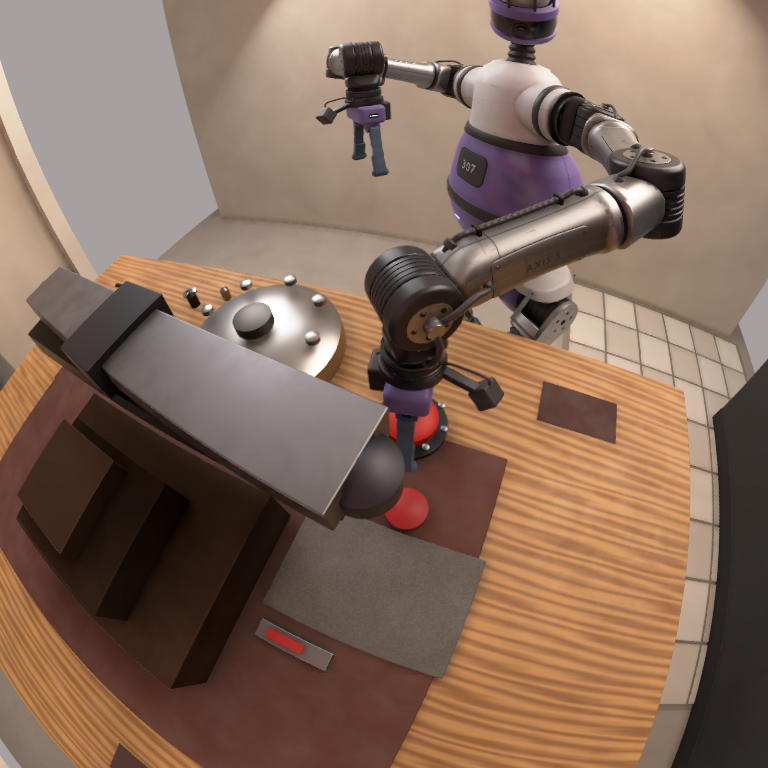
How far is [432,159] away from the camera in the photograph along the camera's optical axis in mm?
1714

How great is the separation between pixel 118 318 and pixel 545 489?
0.580 metres

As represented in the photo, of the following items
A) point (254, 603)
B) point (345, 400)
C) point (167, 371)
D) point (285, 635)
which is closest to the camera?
point (345, 400)

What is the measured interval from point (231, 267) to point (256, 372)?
2.203m

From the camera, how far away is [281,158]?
2.011m

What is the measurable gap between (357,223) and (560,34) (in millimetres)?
1657

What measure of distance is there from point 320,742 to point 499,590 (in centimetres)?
29.5

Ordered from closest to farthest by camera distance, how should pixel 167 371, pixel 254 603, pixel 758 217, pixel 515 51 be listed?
pixel 167 371, pixel 254 603, pixel 515 51, pixel 758 217

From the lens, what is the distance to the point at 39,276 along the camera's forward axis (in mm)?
1160

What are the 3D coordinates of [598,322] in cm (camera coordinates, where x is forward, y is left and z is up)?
(171.8, -113.4, 32.5)

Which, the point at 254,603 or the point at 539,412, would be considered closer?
the point at 254,603

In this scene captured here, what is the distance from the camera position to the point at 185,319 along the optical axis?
72.3cm

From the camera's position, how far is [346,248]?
218.6 centimetres

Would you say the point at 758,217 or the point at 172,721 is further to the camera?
the point at 758,217

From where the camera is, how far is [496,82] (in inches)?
23.01

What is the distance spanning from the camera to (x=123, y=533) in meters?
0.308

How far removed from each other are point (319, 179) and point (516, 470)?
2.188 meters

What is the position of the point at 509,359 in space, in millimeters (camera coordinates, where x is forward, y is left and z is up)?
(611, -216, 42)

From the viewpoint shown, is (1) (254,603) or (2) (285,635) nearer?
(2) (285,635)

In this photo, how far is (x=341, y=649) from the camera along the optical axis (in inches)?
14.24

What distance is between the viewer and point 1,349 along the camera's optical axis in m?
1.050

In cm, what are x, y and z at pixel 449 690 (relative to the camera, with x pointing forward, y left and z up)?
(32.7, -7.7, -36.0)

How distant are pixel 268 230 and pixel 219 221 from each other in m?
0.580
